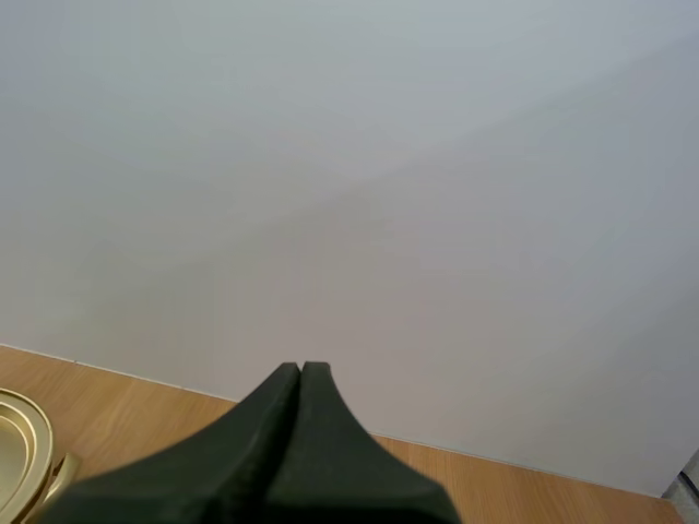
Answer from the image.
Quick one: depth of the spot at 111,306?
47.8 centimetres
Tell me the distance between the spot at 286,224 and the spot at 284,215.
0.9 centimetres
What's the depth to the spot at 286,224?
41.4 centimetres
Find the depth of the spot at 125,234.
43.7 centimetres
